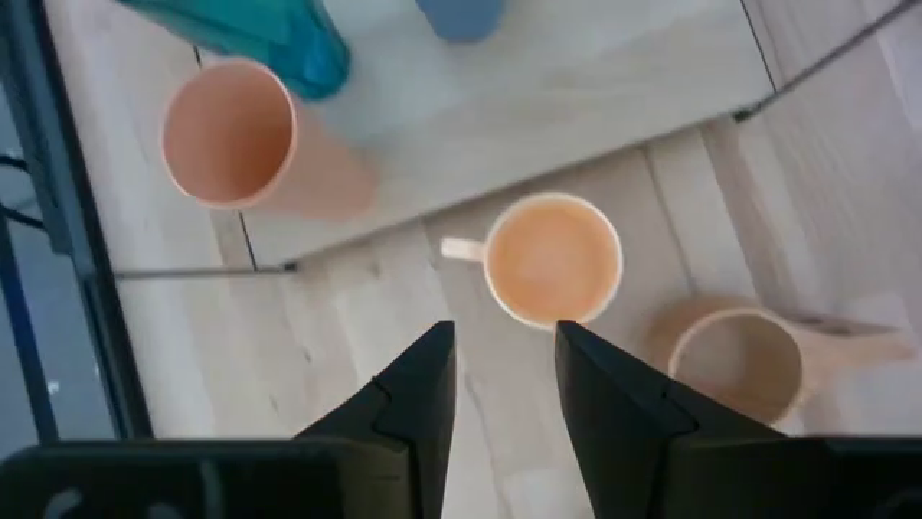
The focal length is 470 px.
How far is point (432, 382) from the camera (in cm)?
7.4
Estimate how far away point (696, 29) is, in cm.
32.9
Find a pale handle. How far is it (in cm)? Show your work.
Location: (458, 250)
Endpoints: (441, 246), (485, 253)
Span in pixels = sqrt((485 - 441)^2 + (253 - 246)^2) = 45 px
Actual span: about 3.0 cm
Depth = focal length * actual span / span in pixels = 470 * 3.0 / 45 = 31.3 cm
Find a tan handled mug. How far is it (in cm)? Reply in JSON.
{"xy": [757, 359], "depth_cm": 32.4}
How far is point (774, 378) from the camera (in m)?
0.308
